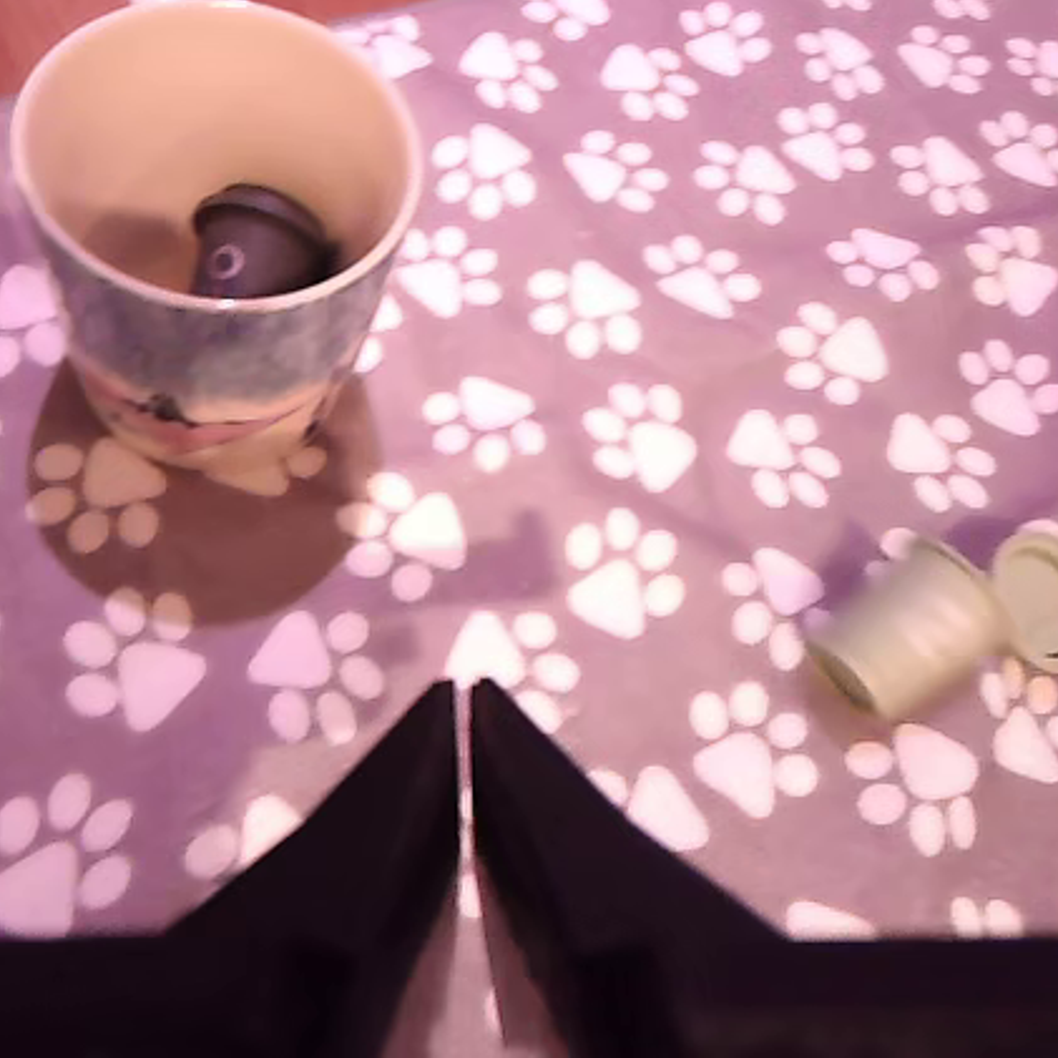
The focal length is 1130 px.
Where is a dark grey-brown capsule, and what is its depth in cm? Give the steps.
Location: (262, 239)
Endpoints: (197, 242), (332, 242)
Apparent size = 332 - 197 = 135 px
Actual size ≈ 3.4 cm
Distance = focal length * actual size / apparent size = 1130 * 3.4 / 135 = 28.5 cm
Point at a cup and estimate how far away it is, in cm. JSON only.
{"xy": [194, 368], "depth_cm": 23.4}
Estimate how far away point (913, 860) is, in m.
0.266
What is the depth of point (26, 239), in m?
0.303
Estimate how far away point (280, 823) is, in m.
0.246
